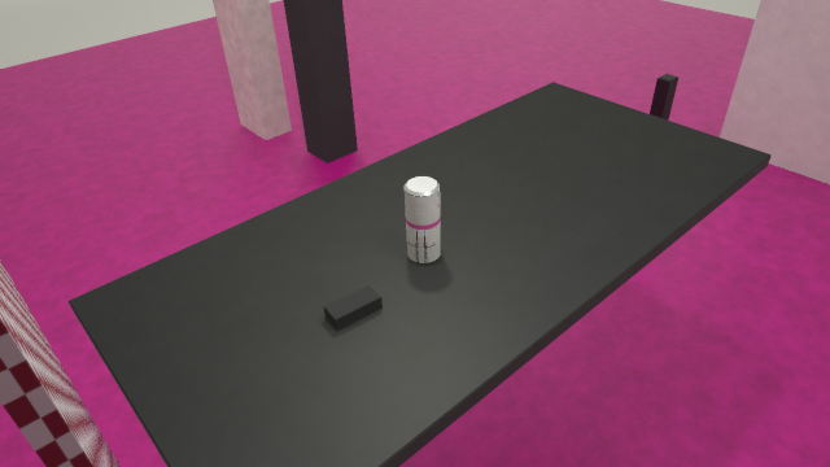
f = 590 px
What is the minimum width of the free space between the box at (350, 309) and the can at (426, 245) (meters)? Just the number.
0.097
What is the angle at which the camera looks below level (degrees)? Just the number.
37
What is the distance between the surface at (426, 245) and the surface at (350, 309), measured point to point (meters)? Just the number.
0.161
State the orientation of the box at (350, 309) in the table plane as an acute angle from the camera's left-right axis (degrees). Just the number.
36
